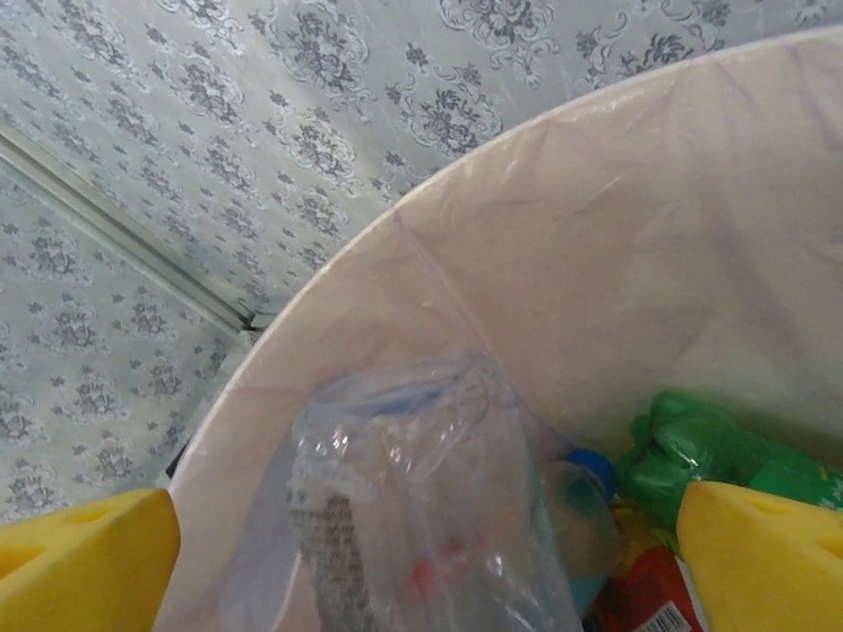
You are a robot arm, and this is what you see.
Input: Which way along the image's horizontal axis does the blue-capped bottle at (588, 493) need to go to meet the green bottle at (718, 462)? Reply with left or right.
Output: right
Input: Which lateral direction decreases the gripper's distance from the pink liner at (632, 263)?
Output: right
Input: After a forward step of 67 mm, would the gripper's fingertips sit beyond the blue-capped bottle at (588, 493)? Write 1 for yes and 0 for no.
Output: 0
